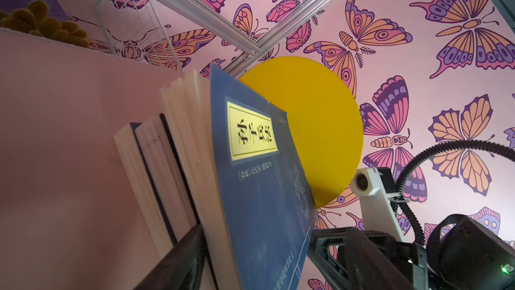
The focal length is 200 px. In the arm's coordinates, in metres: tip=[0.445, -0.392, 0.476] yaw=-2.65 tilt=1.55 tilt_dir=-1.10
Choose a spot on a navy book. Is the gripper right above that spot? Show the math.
Navy book: pixel (268, 205)
Going straight down, the gripper lands at: (255, 248)
Offset right in the image ≈ 0.008 m
Offset up in the image ≈ 0.031 m
Image right, in the arm's axes = (cos(yaw), sin(yaw)) = (cos(-2.65), sin(-2.65)) = (-0.882, -0.472)
Image up, in the arm's axes = (-sin(yaw), cos(yaw)) = (0.472, -0.882)
Move = offset right × image right + offset up × image up = 0.008 × (-0.882, -0.472) + 0.031 × (0.472, -0.882) = (0.008, -0.031) m
New position = tip + move = (0.445, -0.392) + (0.008, -0.031) = (0.453, -0.423) m
Distance to move = √(0.008² + (-0.031)²) = 0.032 m
Lined up (within 0.02 m)? 0.032 ≥ 0.02, so no
